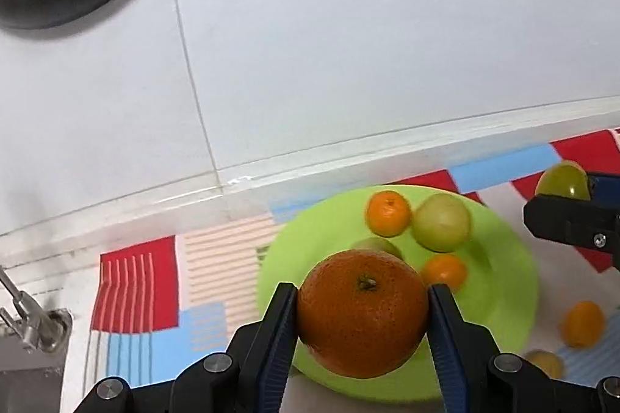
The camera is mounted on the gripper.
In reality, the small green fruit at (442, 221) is 5.0 cm wide.
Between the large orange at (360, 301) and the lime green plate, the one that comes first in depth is the large orange.
